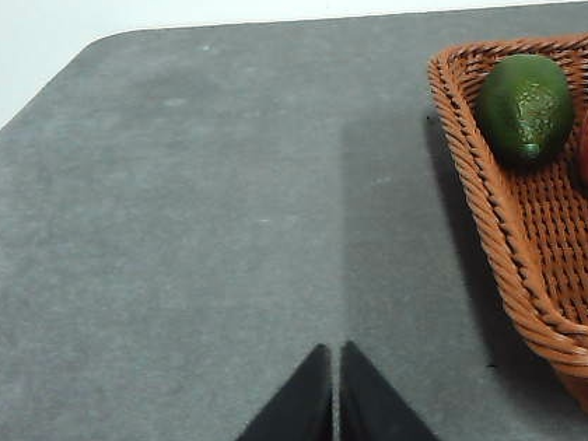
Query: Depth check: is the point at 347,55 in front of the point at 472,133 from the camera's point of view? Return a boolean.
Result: False
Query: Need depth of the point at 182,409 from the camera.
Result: 26.7 cm
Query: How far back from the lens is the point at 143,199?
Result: 41.0 cm
